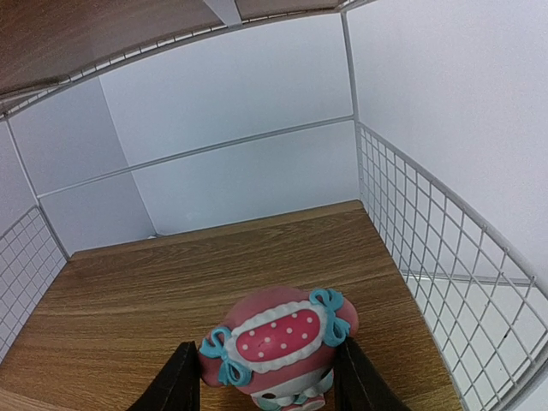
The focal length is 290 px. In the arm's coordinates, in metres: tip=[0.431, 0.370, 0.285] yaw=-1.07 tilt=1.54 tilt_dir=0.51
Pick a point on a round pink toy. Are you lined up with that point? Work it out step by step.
Round pink toy: pixel (272, 346)
Spot straight below the gripper: (265, 356)
Offset right in the picture ≈ 0.005 m
Offset up in the picture ≈ -0.007 m (measured parallel to the ground, though from here the point appears above the landing spot)
Picture right, in the arm's axes = (cos(yaw), sin(yaw)) = (cos(-1.07), sin(-1.07)) = (0.480, -0.877)
Picture up, in the arm's axes = (-sin(yaw), cos(yaw)) = (0.877, 0.480)
Move = offset right × picture right + offset up × picture up = 0.005 × (0.480, -0.877) + (-0.007) × (0.877, 0.480) = (-0.004, -0.008) m
Goal = tip + move = (0.431, 0.370) + (-0.004, -0.008) = (0.427, 0.362) m
Length of the move = √((-0.004)² + (-0.008)²) = 0.009 m
Lined up (within 0.02 m)? 0.009 < 0.02, so yes
